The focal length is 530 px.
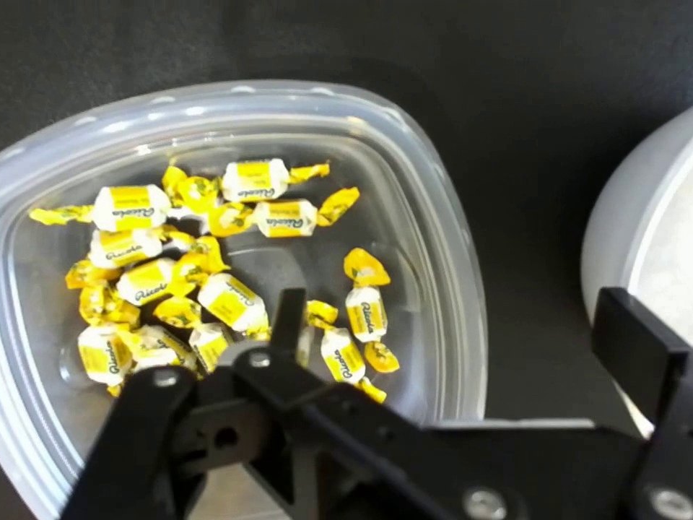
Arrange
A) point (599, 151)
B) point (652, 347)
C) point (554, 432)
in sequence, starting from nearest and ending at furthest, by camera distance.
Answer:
point (554, 432), point (652, 347), point (599, 151)

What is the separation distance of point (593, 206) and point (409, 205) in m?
0.089

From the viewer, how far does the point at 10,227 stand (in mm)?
180

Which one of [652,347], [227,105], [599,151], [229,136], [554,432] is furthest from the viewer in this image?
[599,151]

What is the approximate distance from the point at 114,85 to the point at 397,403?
0.178 meters

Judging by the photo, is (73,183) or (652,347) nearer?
(652,347)

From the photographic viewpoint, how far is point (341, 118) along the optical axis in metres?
0.180

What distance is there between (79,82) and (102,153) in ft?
0.176

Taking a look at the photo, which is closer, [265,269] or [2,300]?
[2,300]

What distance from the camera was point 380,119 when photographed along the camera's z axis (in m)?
0.181

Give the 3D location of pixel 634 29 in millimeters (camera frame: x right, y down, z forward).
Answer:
(118, -94, 215)

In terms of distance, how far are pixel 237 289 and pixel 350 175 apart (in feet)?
0.214

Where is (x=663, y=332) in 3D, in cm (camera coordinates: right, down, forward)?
(7.9, 1.8, 13.0)

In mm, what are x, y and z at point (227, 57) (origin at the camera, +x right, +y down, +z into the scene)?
(-46, -79, 208)

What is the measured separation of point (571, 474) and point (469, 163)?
0.521ft

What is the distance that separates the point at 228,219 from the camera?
0.215m

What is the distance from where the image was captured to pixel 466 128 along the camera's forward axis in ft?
0.723

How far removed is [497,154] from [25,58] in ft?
0.621

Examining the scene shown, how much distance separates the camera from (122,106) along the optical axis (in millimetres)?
165

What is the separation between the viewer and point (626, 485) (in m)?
0.082

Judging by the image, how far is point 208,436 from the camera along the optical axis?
11.2 cm

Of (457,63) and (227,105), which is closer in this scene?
(227,105)

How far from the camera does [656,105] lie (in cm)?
22.3
